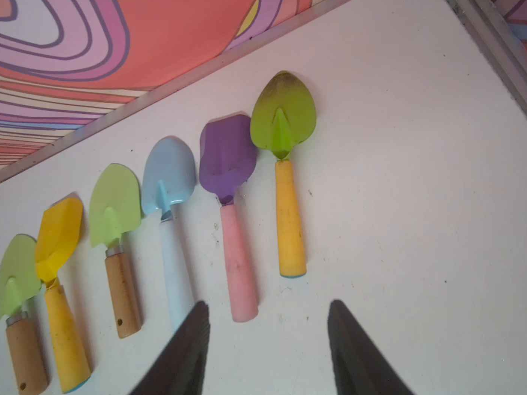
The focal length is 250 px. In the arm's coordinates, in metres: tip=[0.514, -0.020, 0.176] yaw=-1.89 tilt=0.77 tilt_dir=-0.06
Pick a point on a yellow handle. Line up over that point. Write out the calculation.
Yellow handle: at (292, 263)
Where the gripper would land: (307, 275)
Gap right in the image ≈ -0.011 m
Gap up in the image ≈ 0.011 m
Image right, in the arm's axes = (cos(yaw), sin(yaw)) = (cos(-1.89), sin(-1.89)) = (-0.314, -0.949)
Image up, in the arm's axes = (-sin(yaw), cos(yaw)) = (0.949, -0.314)
Move = gap right * image right + gap up * image up = -0.011 * (-0.314, -0.949) + 0.011 * (0.949, -0.314) = (0.014, 0.007) m
Target = tip + move = (0.514, -0.020) + (0.014, 0.007) = (0.528, -0.013) m
Length of the move = sqrt(0.014^2 + 0.007^2) = 0.016 m
Lined up before moving (within 0.02 m)? 0.016 < 0.02, so yes
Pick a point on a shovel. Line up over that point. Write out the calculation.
Shovel: at (228, 158)
Where the gripper would land: (307, 275)
Gap right in the image ≈ -0.077 m
Gap up in the image ≈ 0.109 m
Image right, in the arm's axes = (cos(yaw), sin(yaw)) = (cos(-1.89), sin(-1.89)) = (-0.314, -0.949)
Image up, in the arm's axes = (-sin(yaw), cos(yaw)) = (0.949, -0.314)
Move = gap right * image right + gap up * image up = -0.077 * (-0.314, -0.949) + 0.109 * (0.949, -0.314) = (0.128, 0.039) m
Target = tip + move = (0.514, -0.020) + (0.128, 0.039) = (0.642, 0.019) m
Length of the move = sqrt(0.128^2 + 0.039^2) = 0.134 m
Lined up before moving (within 0.02 m)? 0.134 >= 0.02, so no
